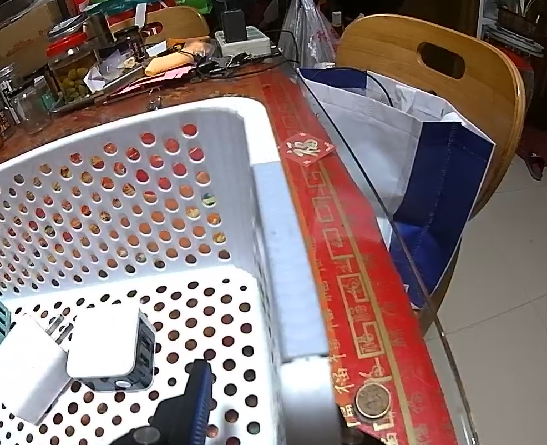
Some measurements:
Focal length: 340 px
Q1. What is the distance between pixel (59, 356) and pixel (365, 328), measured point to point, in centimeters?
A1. approx. 19.1 centimeters

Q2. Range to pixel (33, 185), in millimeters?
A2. approx. 172 millimeters

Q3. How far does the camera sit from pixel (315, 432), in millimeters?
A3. approx. 57 millimeters

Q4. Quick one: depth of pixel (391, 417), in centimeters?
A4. approx. 16.2 centimeters

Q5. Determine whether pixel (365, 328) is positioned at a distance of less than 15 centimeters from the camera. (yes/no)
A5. no

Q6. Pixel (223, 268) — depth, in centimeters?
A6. approx. 23.1 centimeters

